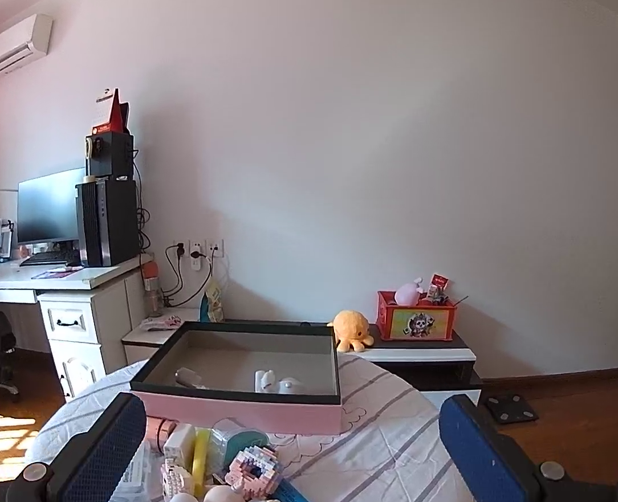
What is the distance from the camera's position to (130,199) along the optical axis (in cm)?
145.7

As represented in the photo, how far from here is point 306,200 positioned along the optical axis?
5.235 feet

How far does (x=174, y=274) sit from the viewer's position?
1.627 metres

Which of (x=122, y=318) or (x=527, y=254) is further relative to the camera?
(x=527, y=254)

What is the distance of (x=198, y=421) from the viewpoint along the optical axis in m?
0.401

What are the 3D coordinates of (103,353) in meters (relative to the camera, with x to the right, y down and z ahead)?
(-0.801, 0.380, 1.158)

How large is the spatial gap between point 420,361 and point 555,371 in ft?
3.942

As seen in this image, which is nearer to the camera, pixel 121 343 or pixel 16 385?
pixel 121 343

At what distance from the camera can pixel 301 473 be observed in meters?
0.327

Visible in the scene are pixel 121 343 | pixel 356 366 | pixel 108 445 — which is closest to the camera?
pixel 108 445

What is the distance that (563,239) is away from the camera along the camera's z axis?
62.24 inches

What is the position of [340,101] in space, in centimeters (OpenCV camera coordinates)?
(14.9, -70.4, 153.7)

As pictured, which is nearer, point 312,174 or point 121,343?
point 121,343

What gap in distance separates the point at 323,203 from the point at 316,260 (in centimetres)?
26.8

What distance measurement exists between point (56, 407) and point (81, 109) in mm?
1627

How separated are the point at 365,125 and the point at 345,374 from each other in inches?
50.58

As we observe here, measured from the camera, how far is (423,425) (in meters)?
0.407

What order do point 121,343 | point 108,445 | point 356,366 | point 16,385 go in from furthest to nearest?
point 16,385 > point 121,343 > point 356,366 > point 108,445

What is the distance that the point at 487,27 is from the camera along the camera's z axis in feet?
4.764

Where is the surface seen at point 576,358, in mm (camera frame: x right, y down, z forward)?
(1705, 598, 1670)

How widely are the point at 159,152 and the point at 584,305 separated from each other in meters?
2.503

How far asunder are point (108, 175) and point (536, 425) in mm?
2334

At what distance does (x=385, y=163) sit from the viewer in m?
1.569
